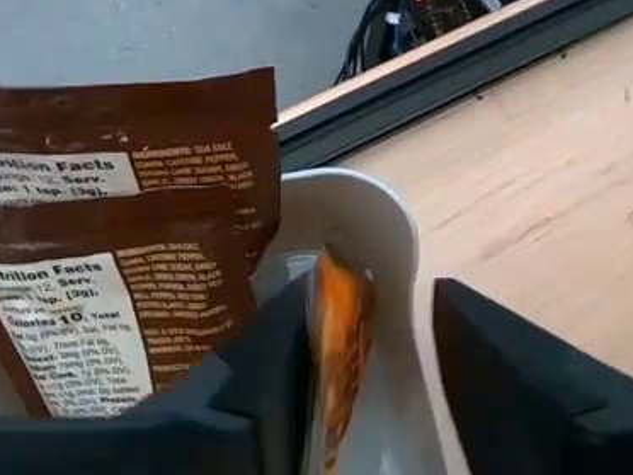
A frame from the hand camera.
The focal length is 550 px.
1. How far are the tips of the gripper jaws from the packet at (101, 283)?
0.076 m
